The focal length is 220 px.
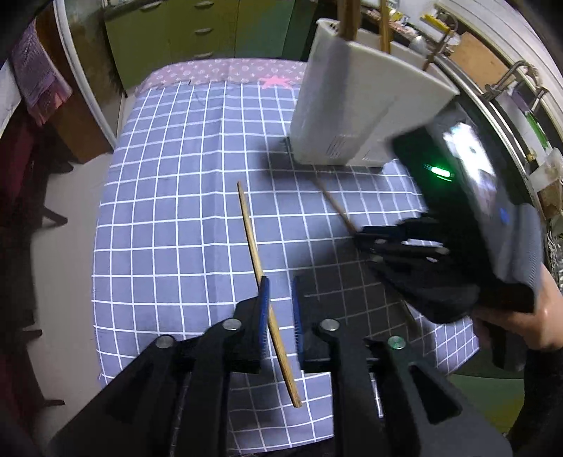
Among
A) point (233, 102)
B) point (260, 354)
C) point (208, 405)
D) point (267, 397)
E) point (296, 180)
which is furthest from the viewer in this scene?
point (233, 102)

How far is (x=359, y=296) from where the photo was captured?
0.210m

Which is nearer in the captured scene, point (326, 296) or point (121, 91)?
point (326, 296)

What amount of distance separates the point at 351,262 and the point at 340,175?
4.26 inches

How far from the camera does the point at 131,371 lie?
0.046 metres

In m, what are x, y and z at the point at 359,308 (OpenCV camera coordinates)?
(0.084, 0.082, 0.205)

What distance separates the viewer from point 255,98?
27.9 centimetres

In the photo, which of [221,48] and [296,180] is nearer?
[296,180]

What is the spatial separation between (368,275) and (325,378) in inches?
4.72

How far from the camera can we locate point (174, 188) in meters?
0.214

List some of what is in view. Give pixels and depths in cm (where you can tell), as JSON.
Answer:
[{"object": "light wooden chopstick", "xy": [260, 271]}, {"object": "blue checked tablecloth", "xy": [169, 197], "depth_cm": 21.0}, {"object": "holder", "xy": [355, 105], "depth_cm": 15.7}]

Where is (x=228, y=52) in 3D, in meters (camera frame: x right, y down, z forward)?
(-0.387, -1.366, 1.210)

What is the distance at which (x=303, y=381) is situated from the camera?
17.2cm

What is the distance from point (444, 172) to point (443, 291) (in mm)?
59

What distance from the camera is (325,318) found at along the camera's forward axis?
84mm

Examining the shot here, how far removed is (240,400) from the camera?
156 millimetres

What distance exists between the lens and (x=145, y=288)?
0.578 feet

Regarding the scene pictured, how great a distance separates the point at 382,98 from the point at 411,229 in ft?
0.396
